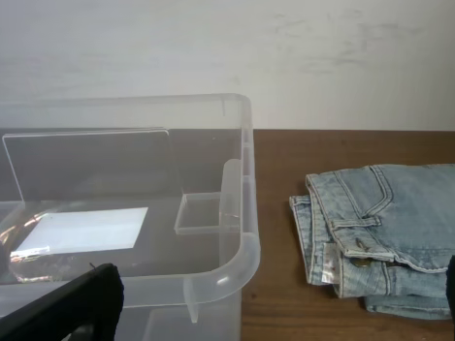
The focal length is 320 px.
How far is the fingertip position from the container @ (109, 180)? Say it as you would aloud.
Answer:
Fifteen inches
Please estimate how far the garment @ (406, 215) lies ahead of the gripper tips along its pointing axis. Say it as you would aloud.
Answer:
Eight inches
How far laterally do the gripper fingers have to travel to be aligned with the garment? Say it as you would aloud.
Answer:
Six inches right
